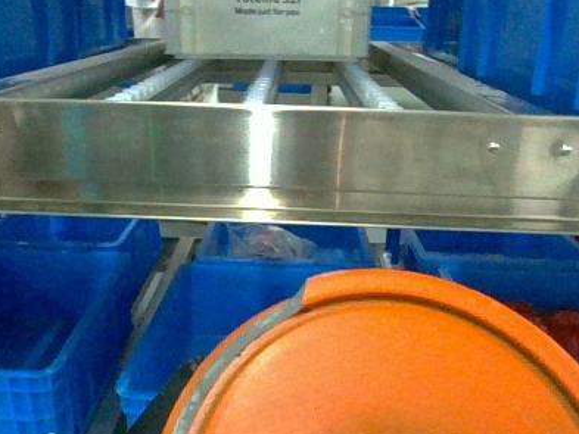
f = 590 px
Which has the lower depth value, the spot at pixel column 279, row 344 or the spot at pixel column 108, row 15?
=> The spot at pixel column 279, row 344.
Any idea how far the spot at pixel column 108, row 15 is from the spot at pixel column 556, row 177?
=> 1011 millimeters.
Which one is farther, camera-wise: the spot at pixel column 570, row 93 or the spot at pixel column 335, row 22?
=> The spot at pixel column 335, row 22.
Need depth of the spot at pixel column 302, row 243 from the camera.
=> 1459 millimeters.
